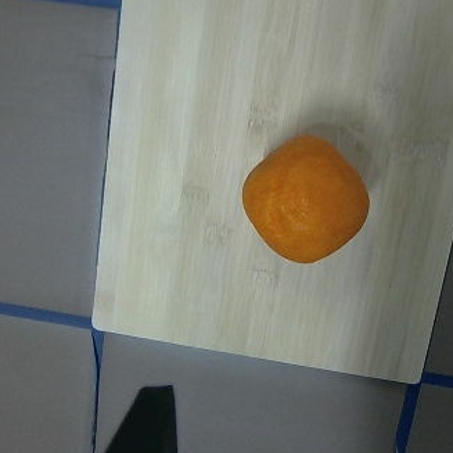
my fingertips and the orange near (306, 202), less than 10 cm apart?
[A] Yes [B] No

B

